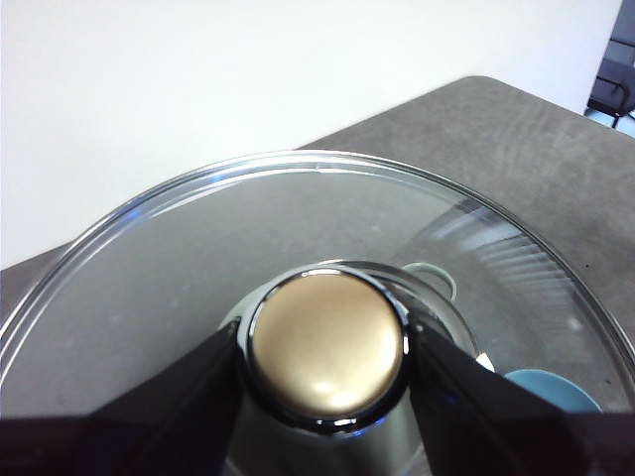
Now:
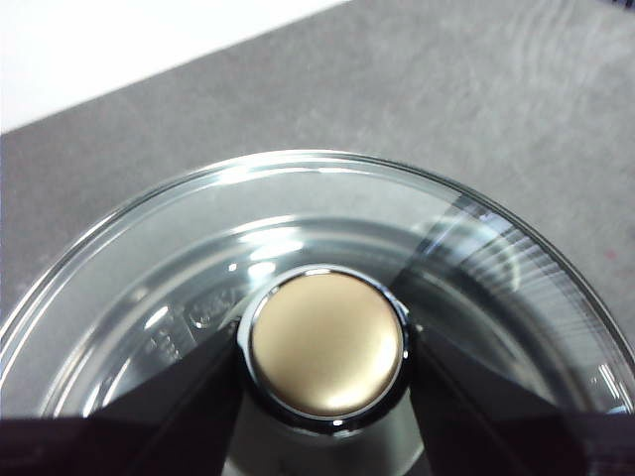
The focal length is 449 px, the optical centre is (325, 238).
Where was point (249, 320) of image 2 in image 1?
moved
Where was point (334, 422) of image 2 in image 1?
moved
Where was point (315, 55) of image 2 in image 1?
hidden
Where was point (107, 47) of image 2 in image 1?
[217, 154]
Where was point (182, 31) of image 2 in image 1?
[264, 142]
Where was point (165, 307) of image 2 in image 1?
hidden
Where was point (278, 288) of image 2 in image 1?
moved
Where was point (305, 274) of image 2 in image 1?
moved
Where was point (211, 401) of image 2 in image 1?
on the gripper
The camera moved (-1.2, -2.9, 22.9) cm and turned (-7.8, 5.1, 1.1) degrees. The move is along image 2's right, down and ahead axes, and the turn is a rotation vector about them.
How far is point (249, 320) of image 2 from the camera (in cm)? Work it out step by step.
In image 1: it moved, so can't triangulate
Depth: about 11.1 cm
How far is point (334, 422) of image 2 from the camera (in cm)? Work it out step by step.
In image 1: it moved, so can't triangulate
Depth: about 9.4 cm
